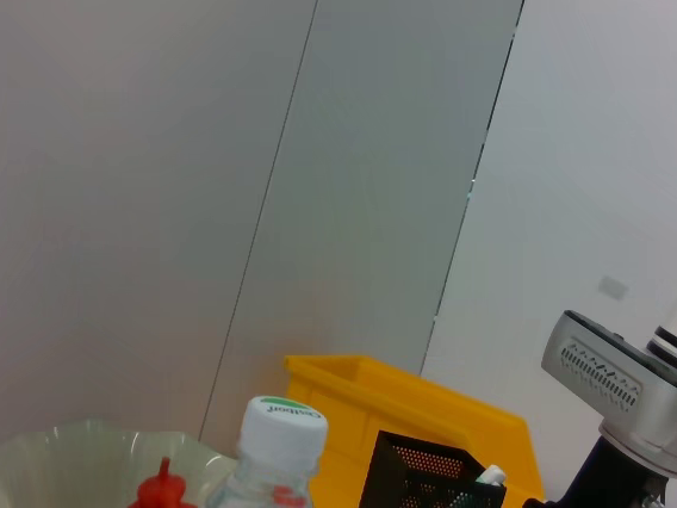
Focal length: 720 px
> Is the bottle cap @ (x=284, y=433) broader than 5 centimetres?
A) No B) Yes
A)
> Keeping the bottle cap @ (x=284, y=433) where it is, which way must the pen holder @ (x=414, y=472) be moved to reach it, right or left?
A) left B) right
A)
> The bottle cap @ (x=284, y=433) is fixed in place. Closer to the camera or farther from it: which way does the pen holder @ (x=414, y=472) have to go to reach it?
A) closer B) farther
A)
